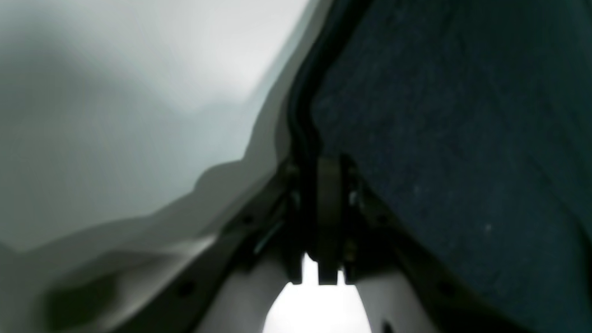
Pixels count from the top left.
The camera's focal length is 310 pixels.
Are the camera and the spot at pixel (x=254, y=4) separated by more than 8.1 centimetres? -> yep
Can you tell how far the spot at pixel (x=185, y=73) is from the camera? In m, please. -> approx. 0.103 metres
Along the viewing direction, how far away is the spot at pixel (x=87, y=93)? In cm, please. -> approx. 9.3 centimetres
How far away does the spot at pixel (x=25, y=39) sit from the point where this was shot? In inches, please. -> approx. 3.4 inches
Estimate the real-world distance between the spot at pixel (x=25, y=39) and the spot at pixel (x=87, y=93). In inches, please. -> approx. 0.7 inches
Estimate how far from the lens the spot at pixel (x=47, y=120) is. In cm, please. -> approx. 8.9 centimetres
